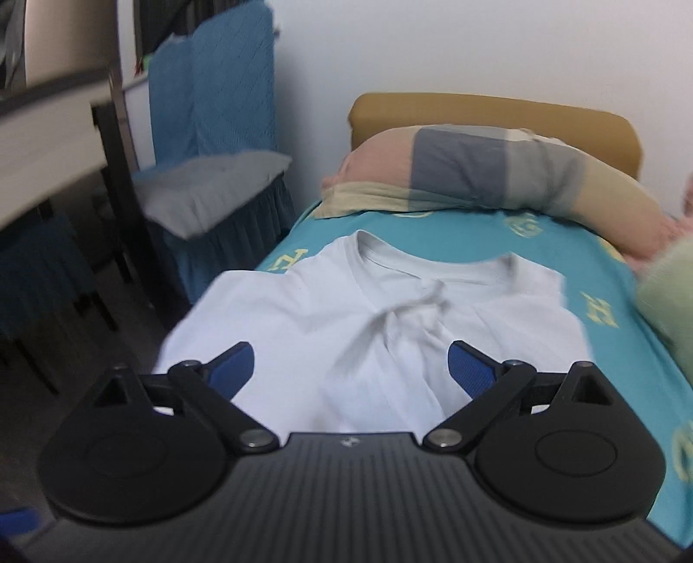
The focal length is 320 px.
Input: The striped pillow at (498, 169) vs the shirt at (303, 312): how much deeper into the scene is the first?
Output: 17.7 centimeters.
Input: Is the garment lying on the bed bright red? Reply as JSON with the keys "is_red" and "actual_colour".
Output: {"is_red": false, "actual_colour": "white"}
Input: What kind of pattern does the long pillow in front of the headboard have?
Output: It has broad bands of muted colours, including pink, grey-blue and cream.
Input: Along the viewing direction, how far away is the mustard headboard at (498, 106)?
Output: 71.2 centimeters.
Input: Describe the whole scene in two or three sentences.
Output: A black gripper with blue fingertip pads faces a bed with a teal, yellow-marked sheet, where a white garment is laid out. Pillows rest near a mustard headboard against a pale wall. A blue-covered chair with a grey cushion stands to the left.
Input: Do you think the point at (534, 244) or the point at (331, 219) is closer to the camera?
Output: The point at (534, 244).
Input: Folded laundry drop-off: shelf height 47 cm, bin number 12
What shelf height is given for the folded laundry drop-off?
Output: 47 cm
